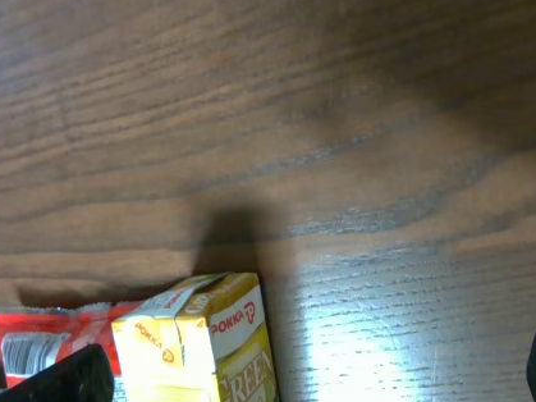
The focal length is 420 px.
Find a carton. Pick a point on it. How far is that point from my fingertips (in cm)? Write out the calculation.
Where the fingertips would meet: pixel (308, 376), depth ≈ 9.5 cm
Carton: pixel (192, 345), depth ≈ 14.2 cm
Ahead = object depth - fingertip depth = 14.2 - 9.5 = 4.7 cm
Right of the fingertips ≈ -4.0 cm
Down from the fingertips ≈ 0.7 cm
Distance = √(ahead² + right² + down²) = √(4.7² + (-4.0)² + 0.7²) = 6.2 cm
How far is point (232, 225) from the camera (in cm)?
19.1
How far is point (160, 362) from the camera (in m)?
0.146
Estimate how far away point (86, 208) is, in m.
0.210
